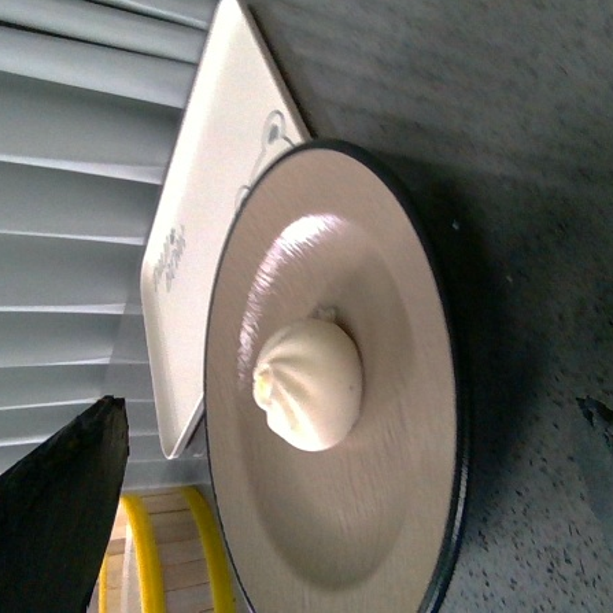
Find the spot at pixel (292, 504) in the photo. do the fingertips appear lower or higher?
Higher

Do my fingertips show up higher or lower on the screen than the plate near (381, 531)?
Higher

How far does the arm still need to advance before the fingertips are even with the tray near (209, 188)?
40.7 centimetres

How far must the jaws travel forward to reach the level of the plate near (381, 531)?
6.1 centimetres

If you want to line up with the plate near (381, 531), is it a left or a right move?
Right

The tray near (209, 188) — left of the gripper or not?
Yes

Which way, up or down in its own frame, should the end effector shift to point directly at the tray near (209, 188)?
Down

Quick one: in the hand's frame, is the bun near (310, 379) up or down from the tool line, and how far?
7.5 centimetres down

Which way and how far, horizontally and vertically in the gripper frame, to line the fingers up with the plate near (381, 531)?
2.7 centimetres to the right, then 11.9 centimetres down

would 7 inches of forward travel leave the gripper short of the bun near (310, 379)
No

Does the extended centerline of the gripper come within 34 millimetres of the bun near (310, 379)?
No

